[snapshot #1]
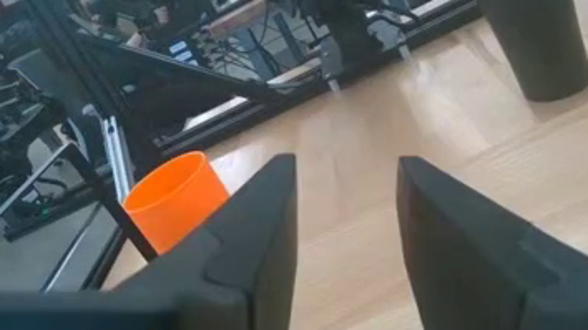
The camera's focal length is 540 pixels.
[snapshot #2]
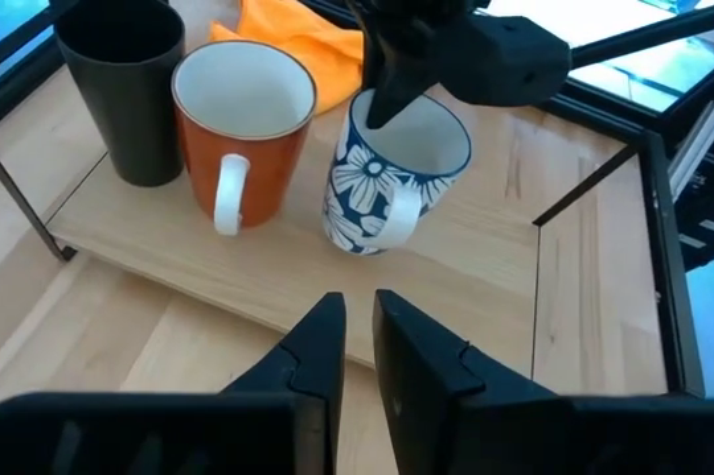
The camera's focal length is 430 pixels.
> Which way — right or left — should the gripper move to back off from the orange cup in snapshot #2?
Right
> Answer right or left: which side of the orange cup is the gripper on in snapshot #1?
Right
